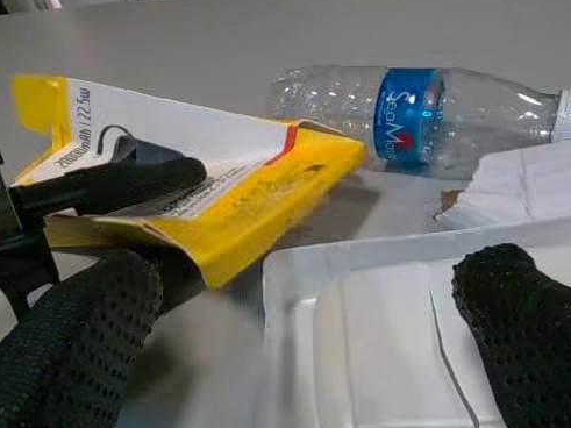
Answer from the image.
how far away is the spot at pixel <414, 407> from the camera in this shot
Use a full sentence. The spot at pixel <414, 407> lies at roughly 11.9 centimeters from the camera.
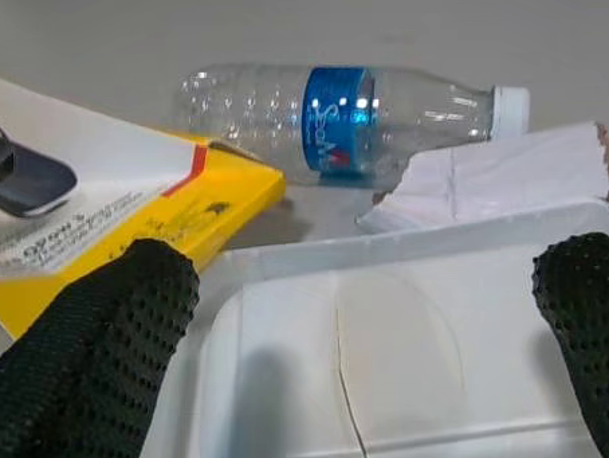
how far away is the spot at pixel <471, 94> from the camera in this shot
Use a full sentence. The spot at pixel <471, 94> lies at roughly 20.4 centimeters from the camera.
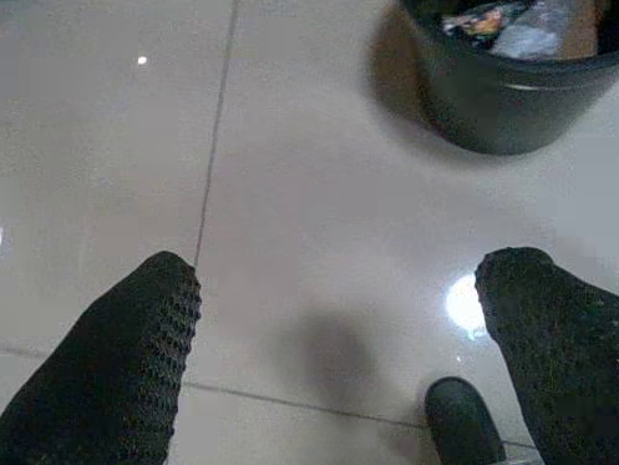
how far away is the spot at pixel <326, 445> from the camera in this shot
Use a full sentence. The spot at pixel <326, 445> lies at roughly 58.3 centimeters from the camera.
